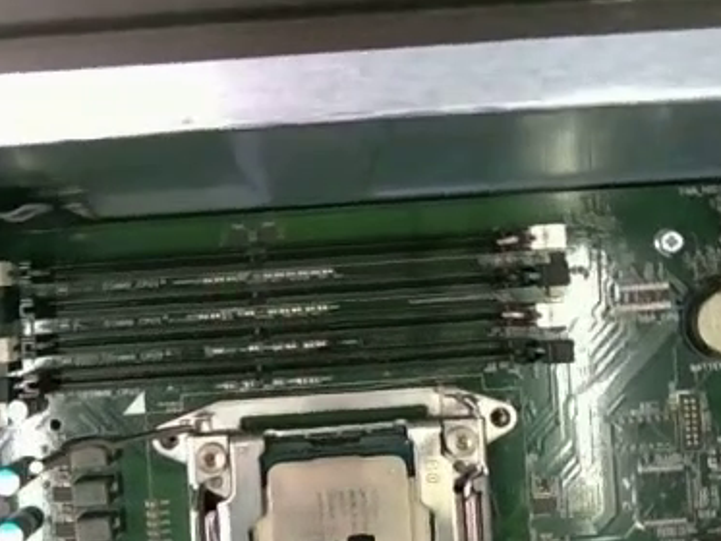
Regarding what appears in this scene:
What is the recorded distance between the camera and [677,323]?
22.7cm

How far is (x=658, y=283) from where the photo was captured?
0.23 metres

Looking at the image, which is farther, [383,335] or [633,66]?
[383,335]

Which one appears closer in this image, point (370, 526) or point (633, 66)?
point (633, 66)

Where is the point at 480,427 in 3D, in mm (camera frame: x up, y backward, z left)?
(-44, -216, -33)

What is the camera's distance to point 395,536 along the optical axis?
0.21 meters

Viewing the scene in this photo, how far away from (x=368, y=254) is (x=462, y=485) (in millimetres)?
69

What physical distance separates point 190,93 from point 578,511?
192mm

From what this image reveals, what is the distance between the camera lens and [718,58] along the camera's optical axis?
2.87 inches

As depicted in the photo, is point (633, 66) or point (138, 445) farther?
point (138, 445)

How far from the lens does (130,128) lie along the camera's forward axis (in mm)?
69

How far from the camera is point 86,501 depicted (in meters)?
0.20

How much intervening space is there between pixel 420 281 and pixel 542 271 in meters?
0.03

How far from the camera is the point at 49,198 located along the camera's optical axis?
191 mm

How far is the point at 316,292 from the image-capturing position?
0.22 m

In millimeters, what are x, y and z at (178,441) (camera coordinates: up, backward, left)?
(-48, -213, 51)

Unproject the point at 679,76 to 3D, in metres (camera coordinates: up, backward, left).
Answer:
(0.018, -0.073, -0.029)

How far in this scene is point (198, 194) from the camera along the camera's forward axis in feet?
0.62

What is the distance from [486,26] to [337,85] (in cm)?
1.5

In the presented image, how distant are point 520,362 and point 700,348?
0.169 feet

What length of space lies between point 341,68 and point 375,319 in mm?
151
